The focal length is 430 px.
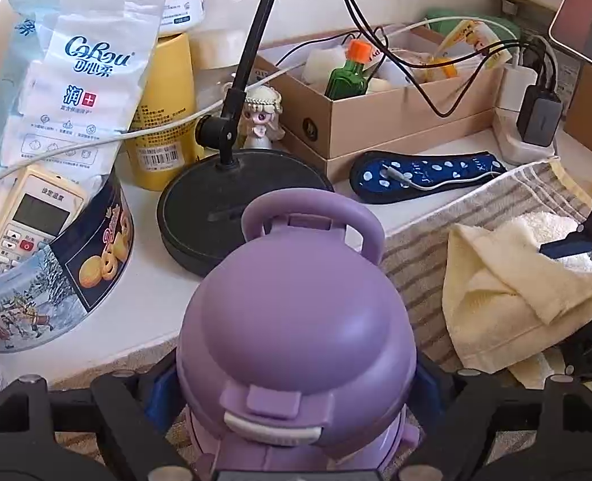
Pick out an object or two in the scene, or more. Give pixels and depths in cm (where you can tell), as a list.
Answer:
- yellow canister [166,114]
- purple bottle [293,326]: 9.1 cm
- open cardboard box [390,108]: 40.2 cm
- round cookie tin [71,262]: 28.3 cm
- stand [236,205]
- orange cap [359,51]: 36.4 cm

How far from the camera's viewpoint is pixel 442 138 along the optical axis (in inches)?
19.00

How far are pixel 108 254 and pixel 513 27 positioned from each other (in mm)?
650

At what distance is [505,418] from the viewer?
8.3 centimetres

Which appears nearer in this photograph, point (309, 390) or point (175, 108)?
point (309, 390)

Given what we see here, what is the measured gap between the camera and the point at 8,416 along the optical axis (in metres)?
0.073

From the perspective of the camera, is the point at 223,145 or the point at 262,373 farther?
the point at 223,145

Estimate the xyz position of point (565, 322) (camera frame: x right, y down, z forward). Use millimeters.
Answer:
(174, 52, 232)

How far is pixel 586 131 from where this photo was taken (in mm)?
505

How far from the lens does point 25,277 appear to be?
0.253 m

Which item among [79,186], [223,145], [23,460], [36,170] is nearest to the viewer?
[23,460]

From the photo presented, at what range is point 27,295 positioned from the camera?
0.260 meters

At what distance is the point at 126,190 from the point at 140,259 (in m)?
0.110

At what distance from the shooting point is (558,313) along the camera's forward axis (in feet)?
0.772

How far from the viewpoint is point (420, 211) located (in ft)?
1.333

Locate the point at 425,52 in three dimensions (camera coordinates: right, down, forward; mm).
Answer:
(188, -275, 558)

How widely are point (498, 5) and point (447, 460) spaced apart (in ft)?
2.686

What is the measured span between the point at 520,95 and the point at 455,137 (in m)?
0.121
